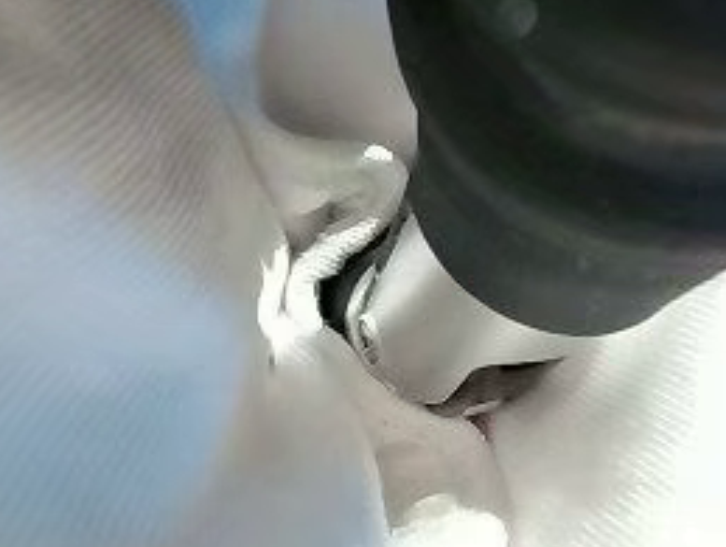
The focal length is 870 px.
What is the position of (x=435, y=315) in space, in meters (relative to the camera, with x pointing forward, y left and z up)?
(0.089, -0.007, -0.004)

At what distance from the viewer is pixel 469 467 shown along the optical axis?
3.67 inches

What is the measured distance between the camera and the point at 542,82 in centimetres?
6.8

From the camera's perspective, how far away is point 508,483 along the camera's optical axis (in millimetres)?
94

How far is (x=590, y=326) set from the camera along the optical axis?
8.2cm

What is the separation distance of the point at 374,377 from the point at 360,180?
2.1 centimetres

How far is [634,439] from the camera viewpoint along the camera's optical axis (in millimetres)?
90

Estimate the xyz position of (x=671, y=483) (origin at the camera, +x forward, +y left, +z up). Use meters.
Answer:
(0.091, -0.031, -0.021)

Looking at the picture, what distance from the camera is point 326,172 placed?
0.088m

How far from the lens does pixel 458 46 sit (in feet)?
0.235

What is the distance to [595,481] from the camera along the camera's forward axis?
3.57 inches

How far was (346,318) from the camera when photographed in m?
0.092

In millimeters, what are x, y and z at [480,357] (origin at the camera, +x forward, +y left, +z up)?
(90, -12, -9)
